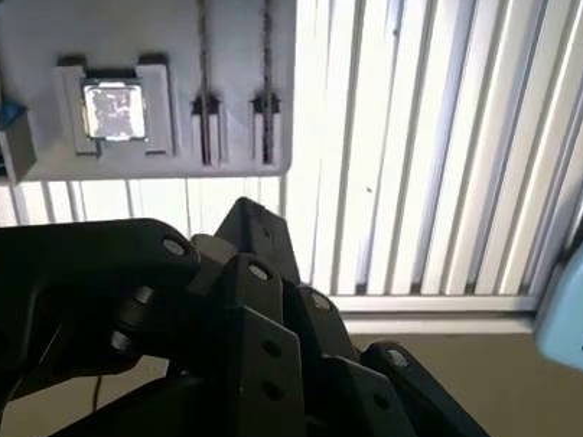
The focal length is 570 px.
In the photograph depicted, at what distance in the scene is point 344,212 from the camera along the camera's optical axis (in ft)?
1.278

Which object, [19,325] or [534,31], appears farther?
[534,31]

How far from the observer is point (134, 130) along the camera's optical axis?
1.082ft

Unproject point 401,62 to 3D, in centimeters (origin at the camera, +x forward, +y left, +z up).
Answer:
(34.6, -6.4, 9.1)

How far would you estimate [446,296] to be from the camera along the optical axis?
0.426 metres

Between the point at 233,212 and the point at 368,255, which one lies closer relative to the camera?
the point at 233,212

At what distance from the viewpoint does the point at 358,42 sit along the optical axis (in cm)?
33.9

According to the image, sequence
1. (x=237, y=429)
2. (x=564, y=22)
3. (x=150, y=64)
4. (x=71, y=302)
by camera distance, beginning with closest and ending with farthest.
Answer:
1. (x=237, y=429)
2. (x=71, y=302)
3. (x=150, y=64)
4. (x=564, y=22)

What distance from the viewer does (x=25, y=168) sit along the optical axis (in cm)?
32.4

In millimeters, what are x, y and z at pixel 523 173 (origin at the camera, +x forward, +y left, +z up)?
(386, -149, 28)

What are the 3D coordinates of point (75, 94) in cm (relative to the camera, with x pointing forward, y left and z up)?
(32.0, 12.4, 7.1)

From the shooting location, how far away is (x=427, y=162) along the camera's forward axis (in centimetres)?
37.8

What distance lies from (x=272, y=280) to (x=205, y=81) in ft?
0.772

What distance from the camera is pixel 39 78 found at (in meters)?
0.321

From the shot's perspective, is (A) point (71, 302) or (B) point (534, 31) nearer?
(A) point (71, 302)

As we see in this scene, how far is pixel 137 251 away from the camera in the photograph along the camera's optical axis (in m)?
0.102

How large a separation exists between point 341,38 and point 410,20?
1.55 inches

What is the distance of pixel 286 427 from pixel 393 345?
5.1 cm

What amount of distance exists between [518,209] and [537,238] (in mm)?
30

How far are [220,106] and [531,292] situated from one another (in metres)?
0.264

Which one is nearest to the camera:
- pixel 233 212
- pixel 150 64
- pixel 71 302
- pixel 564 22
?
pixel 71 302

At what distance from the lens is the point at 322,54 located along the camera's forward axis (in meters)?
0.340

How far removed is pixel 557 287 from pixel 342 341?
1.096 feet
